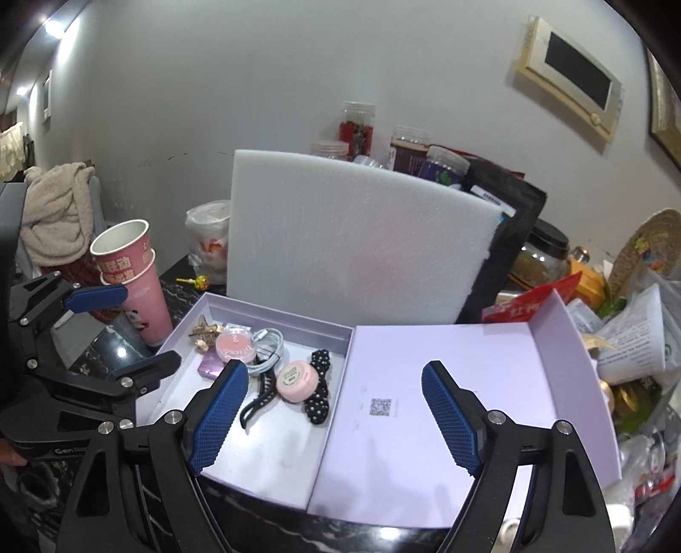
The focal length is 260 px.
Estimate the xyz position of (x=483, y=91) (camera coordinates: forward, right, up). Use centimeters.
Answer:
(29.3, 24.9, 33.6)

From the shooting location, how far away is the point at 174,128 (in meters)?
0.503

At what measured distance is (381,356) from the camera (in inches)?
10.84

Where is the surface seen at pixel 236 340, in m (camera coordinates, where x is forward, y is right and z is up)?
(0.301, -0.121, -0.061)

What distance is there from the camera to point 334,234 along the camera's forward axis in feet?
0.972

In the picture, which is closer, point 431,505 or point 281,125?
point 431,505

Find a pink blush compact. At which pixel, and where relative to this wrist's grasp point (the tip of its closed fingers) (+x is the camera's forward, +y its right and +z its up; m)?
(235,347), offset (0.163, -0.121, -0.031)

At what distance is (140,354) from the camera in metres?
0.310

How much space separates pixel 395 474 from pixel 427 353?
13.4cm

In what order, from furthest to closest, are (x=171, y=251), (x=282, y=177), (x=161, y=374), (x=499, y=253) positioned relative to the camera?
(x=171, y=251) > (x=282, y=177) > (x=499, y=253) > (x=161, y=374)

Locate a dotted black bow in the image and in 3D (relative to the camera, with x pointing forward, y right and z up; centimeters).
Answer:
(321, 388), at (29.4, -1.6, -11.5)

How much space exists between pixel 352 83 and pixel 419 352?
1.472ft

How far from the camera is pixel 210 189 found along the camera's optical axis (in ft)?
1.915

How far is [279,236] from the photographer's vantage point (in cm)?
33.1

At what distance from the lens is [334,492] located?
0.546 feet

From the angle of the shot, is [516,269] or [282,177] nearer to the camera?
[282,177]

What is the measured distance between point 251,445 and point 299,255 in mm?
238

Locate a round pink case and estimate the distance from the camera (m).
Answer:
(297, 381), 0.276 m

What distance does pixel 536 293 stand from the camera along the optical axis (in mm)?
230

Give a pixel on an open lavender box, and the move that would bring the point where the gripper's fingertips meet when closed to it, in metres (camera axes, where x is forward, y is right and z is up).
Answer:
(273, 460), offset (0.104, -0.068, -0.145)

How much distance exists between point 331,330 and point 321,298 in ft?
0.144
